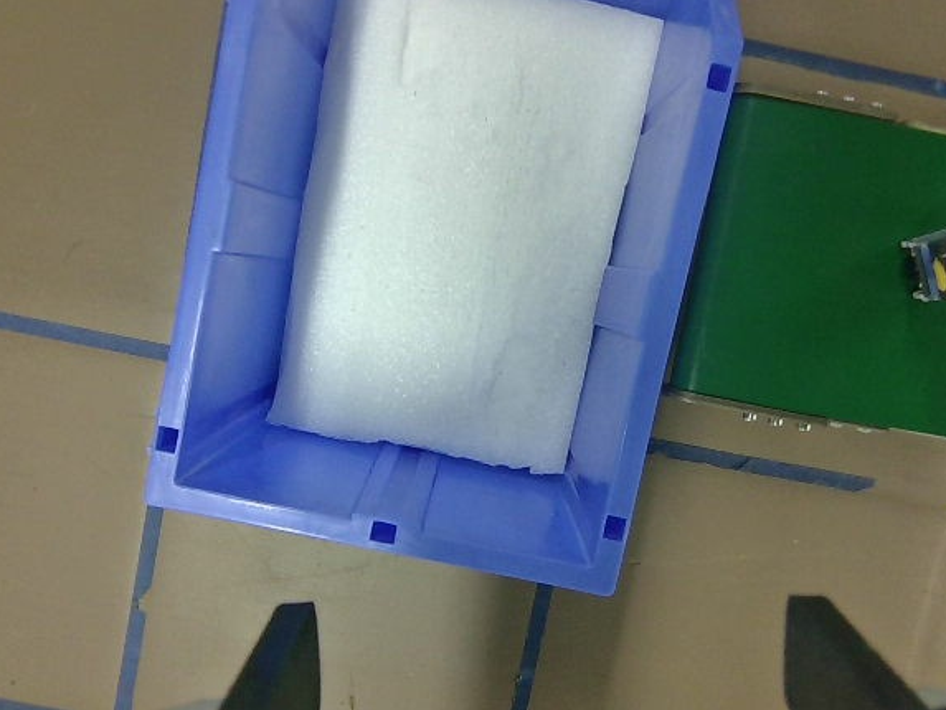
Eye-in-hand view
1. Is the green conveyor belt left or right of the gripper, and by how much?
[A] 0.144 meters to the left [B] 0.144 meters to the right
[B] 0.144 meters to the right
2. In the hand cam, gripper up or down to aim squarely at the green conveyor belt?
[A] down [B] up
[B] up
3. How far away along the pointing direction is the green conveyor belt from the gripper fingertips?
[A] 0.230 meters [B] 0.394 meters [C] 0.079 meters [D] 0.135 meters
[A] 0.230 meters
